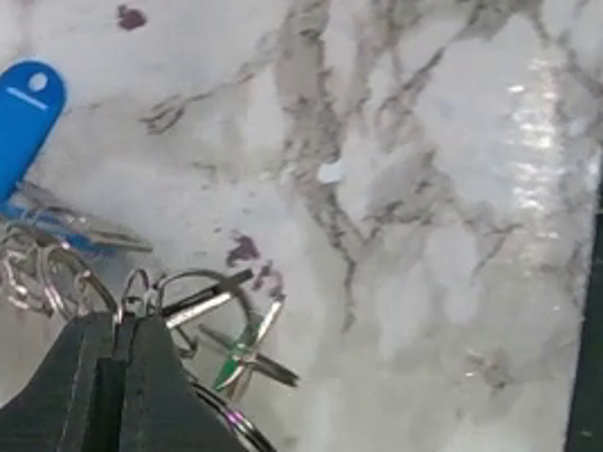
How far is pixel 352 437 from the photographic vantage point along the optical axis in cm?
24.4

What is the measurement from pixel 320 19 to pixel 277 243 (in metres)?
0.068

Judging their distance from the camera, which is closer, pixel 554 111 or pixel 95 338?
pixel 95 338

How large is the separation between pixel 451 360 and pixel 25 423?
171 millimetres

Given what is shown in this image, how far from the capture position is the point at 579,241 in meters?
0.254

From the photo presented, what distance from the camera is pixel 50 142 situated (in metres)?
0.256

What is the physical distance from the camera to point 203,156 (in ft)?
0.841

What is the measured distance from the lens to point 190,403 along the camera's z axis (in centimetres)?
10.2

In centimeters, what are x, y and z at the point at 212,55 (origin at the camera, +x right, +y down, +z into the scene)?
(-2.7, -5.1, 26.2)

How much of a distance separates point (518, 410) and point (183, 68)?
13.4cm

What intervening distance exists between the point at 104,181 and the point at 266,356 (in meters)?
0.069

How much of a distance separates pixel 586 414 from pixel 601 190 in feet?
0.202

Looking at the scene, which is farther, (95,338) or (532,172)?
(532,172)

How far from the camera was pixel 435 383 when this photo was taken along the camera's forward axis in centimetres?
24.7

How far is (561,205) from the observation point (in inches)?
10.08

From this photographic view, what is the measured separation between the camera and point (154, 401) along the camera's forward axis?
0.336 feet

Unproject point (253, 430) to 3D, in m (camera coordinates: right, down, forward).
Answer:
(-0.014, 0.056, 0.241)

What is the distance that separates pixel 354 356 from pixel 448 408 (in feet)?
0.093

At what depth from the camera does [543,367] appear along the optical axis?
0.815 ft

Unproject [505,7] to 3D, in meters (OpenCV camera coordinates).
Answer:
(0.057, -0.063, 0.266)

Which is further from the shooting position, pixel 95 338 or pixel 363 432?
pixel 363 432
